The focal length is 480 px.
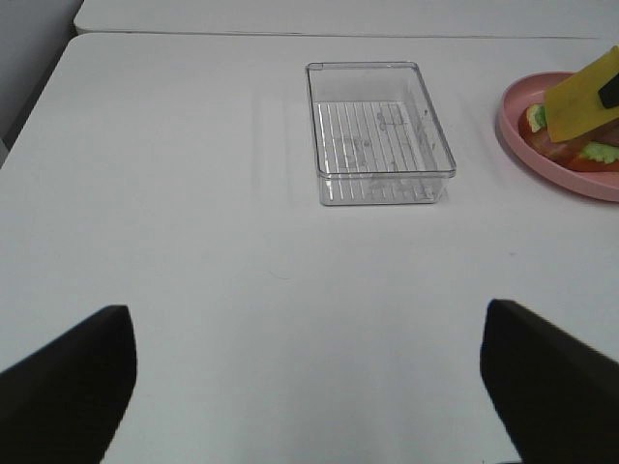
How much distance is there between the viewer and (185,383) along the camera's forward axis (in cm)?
35.7

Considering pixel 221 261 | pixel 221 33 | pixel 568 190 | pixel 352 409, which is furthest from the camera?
pixel 221 33

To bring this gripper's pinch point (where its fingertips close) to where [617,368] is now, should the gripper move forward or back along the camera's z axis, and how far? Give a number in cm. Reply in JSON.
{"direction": "back", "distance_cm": 3.4}

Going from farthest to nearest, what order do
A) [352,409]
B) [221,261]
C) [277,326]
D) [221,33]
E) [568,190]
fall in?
1. [221,33]
2. [568,190]
3. [221,261]
4. [277,326]
5. [352,409]

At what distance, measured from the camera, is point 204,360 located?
0.370 meters

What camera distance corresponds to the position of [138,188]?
1.594ft

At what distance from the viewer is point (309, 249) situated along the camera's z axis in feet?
1.460

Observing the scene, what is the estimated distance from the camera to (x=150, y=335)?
38.1cm

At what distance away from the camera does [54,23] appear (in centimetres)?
67.5

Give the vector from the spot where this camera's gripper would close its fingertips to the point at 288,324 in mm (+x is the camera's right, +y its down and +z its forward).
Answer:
(-16, 62, 272)

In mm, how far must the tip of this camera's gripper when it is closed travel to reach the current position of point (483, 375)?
45

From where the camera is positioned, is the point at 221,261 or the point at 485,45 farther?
the point at 485,45

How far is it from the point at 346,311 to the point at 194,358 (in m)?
0.128

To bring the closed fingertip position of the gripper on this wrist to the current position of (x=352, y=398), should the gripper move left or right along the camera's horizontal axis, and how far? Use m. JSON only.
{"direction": "right", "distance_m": 0.033}

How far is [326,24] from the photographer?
0.722 metres

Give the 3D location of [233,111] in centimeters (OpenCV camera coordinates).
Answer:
(-8.9, -12.0, 57.7)

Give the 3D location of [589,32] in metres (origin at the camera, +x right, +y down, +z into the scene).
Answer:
(0.432, -0.274, 0.738)

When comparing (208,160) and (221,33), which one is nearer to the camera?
(208,160)

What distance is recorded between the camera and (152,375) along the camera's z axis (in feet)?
1.183

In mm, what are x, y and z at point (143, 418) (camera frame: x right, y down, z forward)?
(-116, 146, 340)

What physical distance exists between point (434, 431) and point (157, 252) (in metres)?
0.272

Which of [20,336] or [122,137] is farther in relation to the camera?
[122,137]

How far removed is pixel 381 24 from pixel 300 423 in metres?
0.594

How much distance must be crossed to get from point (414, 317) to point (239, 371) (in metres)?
0.150

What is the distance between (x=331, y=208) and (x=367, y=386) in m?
0.181

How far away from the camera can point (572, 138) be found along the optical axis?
1.627ft

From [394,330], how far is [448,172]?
0.159 metres
